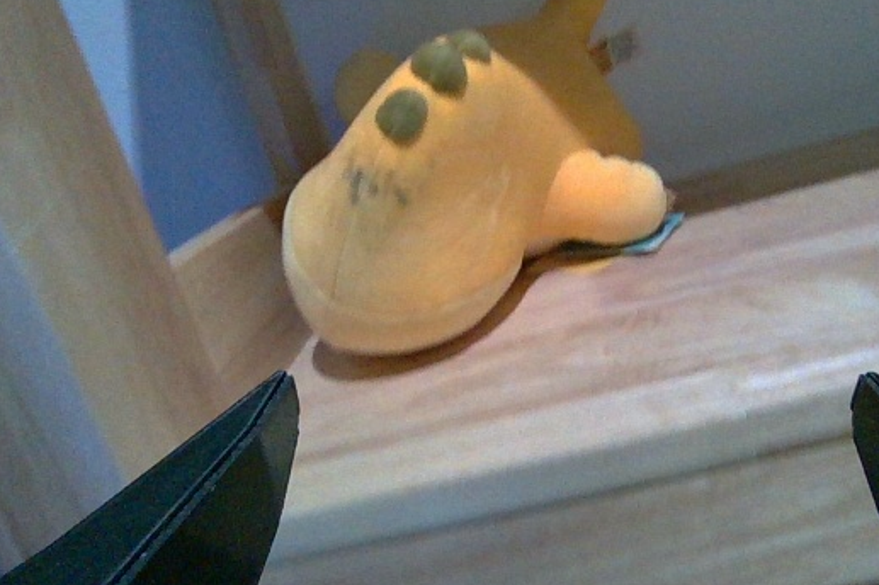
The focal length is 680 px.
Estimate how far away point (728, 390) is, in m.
0.21
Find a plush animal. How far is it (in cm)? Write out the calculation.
Pixel: (465, 199)
Endpoints: (415, 51), (518, 273)
Size in pixels = sqrt((518 - 415)^2 + (273 - 51)^2) = 245 px
Physical size ≈ 10.4 cm
Distance from the camera = focal length * physical size / size in pixels = 680 * 10.4 / 245 = 28.9 cm
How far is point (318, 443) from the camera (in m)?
0.24
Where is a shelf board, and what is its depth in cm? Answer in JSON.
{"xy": [788, 325], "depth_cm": 23.6}
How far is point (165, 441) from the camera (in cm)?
22.2
